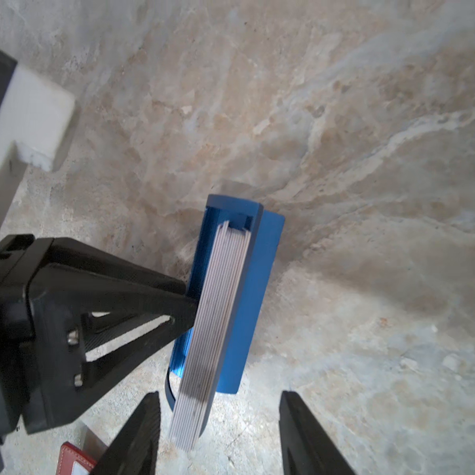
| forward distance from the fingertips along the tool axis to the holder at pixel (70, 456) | 67 mm. |
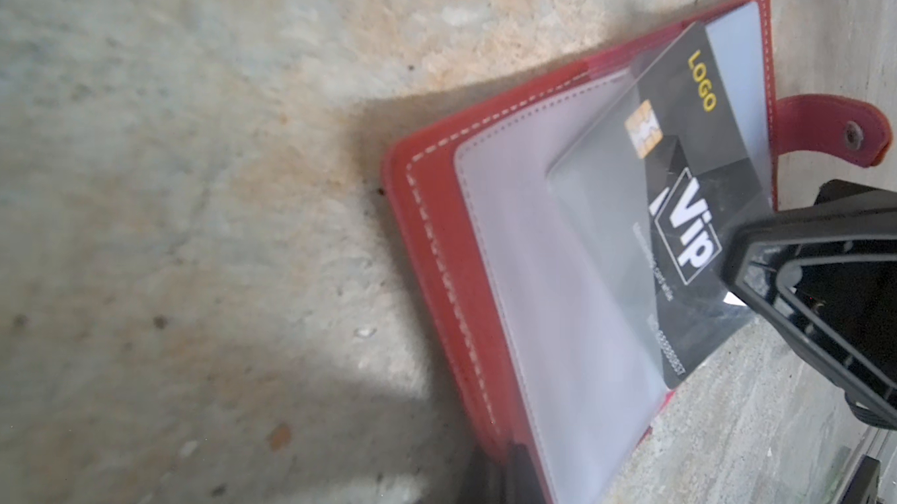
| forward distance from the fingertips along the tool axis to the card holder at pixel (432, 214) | 7 mm. |
